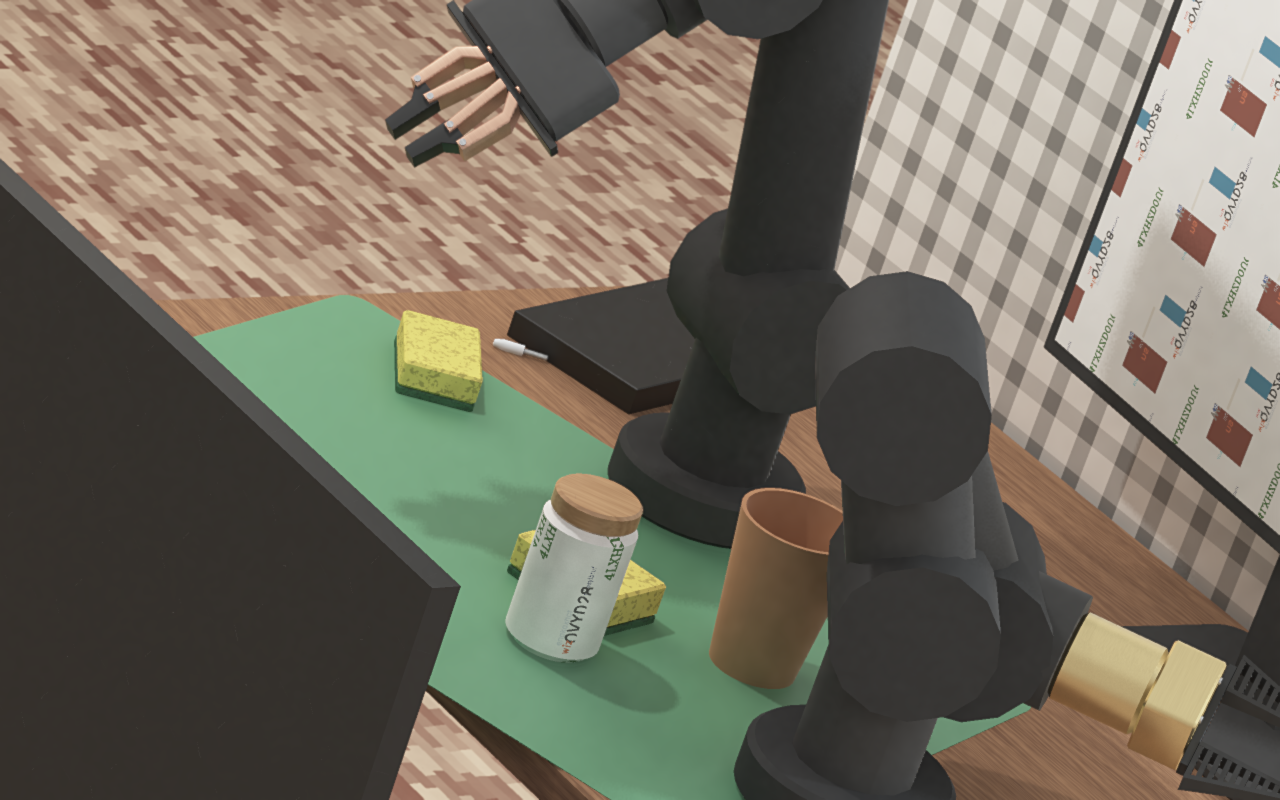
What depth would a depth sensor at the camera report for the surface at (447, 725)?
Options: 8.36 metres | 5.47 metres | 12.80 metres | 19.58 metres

5.47 metres

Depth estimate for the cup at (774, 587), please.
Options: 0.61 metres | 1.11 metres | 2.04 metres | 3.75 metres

3.75 metres

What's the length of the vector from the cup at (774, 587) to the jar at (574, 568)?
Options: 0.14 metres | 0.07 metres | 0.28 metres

0.14 metres

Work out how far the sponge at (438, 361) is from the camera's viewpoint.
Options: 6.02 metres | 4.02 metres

4.02 metres

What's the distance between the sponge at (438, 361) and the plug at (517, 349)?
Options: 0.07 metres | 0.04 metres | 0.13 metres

0.13 metres

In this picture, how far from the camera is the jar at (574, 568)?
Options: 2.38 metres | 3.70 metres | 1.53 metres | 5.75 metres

3.70 metres

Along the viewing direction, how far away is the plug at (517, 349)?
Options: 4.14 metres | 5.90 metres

4.14 metres

